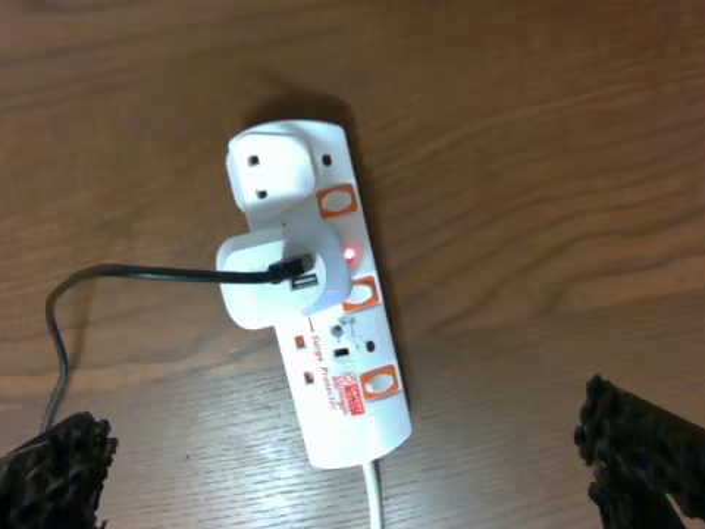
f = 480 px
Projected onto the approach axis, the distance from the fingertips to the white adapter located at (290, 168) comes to 189 millimeters.
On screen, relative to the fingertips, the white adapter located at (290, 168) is higher.
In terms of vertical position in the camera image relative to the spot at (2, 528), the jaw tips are further up.
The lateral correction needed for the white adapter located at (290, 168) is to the left.
